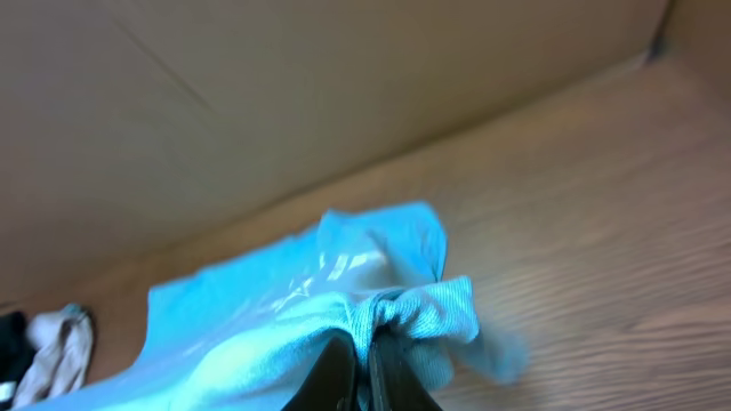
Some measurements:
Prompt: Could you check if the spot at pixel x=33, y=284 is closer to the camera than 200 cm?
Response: Yes.

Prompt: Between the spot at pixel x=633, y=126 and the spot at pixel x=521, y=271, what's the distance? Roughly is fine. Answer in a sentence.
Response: It comes to 29 cm.

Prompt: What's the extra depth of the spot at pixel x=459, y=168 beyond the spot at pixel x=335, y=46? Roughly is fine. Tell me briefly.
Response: By about 17 cm.

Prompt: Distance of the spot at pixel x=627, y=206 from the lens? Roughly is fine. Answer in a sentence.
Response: That's 52 cm.

